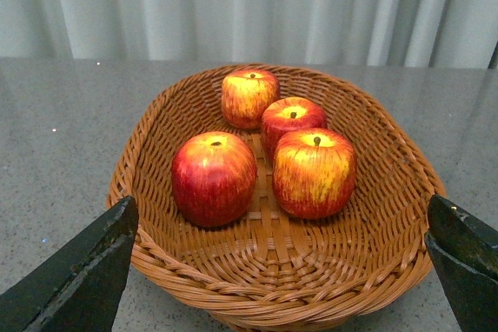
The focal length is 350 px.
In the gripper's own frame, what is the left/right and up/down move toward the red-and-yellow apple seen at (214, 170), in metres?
left 0.032 metres; down 0.085 metres
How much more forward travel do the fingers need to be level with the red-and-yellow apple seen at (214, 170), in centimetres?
12.8 centimetres
